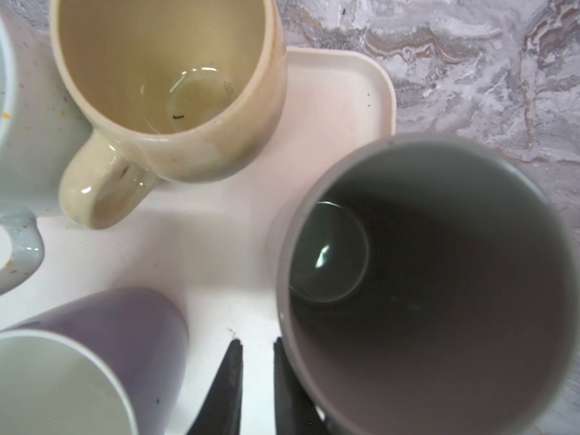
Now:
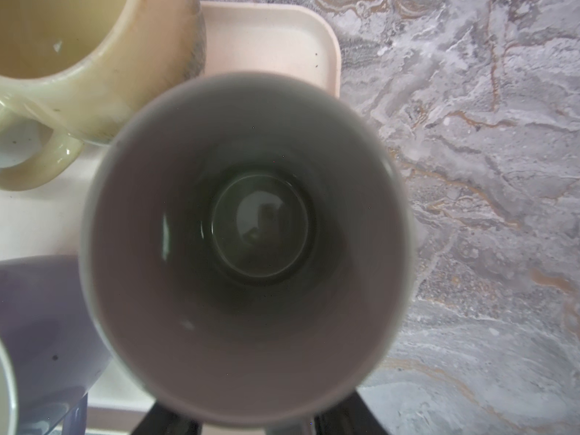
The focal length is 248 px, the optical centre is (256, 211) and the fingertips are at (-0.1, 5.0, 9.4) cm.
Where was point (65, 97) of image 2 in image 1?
[190, 149]
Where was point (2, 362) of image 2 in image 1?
[124, 404]
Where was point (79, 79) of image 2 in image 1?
[208, 134]
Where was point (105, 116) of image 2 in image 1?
[211, 163]
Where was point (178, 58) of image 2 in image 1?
[277, 108]
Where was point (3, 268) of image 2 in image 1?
[93, 306]
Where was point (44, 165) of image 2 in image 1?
[125, 201]
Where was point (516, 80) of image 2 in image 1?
[547, 122]
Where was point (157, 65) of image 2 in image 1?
[264, 117]
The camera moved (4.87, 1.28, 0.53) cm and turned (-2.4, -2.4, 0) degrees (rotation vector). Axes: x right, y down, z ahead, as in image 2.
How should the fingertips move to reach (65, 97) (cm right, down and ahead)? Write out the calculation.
Match in image 1: (190, 149)
Lens distortion: small
With the camera's turn undone = (190, 149) rotated by (2.4, 2.4, 0) degrees = (200, 139)
Disparity in x = 200 - 65 = 135 px
Pixels from centre = 200 - 256 = -56 px
Depth = (focal length * move right - pixels from centre * move ahead) / disparity = (248 * 4.87 - (-56) * 0.53) / 135 = (1207.76 - (-29.68)) / 135 = 1237.44 / 135 = 9.2 cm
Right of the camera ~ -7.1 cm
Down from the camera ~ -4.0 cm
Offset = (right, down, depth) - fingertips = (-7.1, -4.0, 9.2) - (-0.1, 5.0, 9.4) = (-7.0, -9.0, -0.2) cm
Between the fingers? no
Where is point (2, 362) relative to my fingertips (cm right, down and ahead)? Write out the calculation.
Match in image 1: (124, 404)
Lens distortion: small
With the camera's turn undone = (124, 404) rotated by (2.4, 2.4, 0) degrees = (141, 384)
Disparity in x = 141 - 2 = 139 px
Pixels from centre = 141 - 256 = -115 px
Depth = (focal length * move right - pixels from centre * move ahead) / disparity = (248 * 4.87 - (-115) * 0.53) / 139 = (1207.76 - (-60.95)) / 139 = 1268.71 / 139 = 9.1 cm
Right of the camera ~ -9.4 cm
Down from the camera ~ 5.2 cm
Offset = (right, down, depth) - fingertips = (-9.4, 5.2, 9.1) - (-0.1, 5.0, 9.4) = (-9.3, 0.2, -0.3) cm
Between the fingers? no
